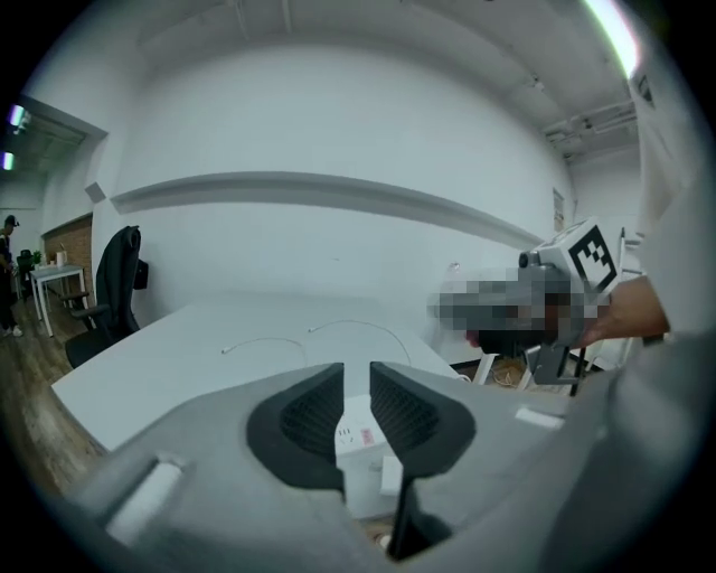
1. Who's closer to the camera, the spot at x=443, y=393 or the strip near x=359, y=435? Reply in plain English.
That would be the spot at x=443, y=393.
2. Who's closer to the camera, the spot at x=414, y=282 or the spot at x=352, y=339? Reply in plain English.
That would be the spot at x=352, y=339.
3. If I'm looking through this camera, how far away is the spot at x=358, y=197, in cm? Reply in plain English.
I'd say 104.8cm.
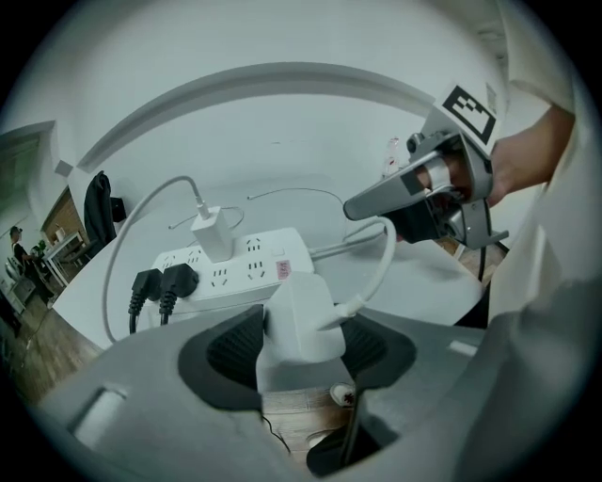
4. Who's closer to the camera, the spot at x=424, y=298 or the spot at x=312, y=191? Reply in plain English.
That would be the spot at x=424, y=298.
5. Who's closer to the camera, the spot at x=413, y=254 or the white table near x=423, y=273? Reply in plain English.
That would be the white table near x=423, y=273.
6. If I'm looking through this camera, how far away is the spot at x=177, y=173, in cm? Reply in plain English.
I'd say 84.9cm.
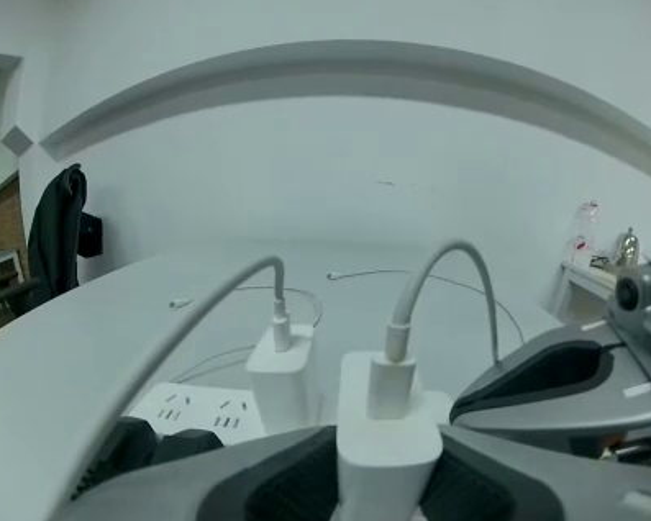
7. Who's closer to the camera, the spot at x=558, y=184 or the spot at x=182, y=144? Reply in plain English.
That would be the spot at x=558, y=184.
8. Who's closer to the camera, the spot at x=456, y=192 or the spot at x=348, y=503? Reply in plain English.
That would be the spot at x=348, y=503.
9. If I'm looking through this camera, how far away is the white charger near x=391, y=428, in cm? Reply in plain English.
I'd say 7.3cm.
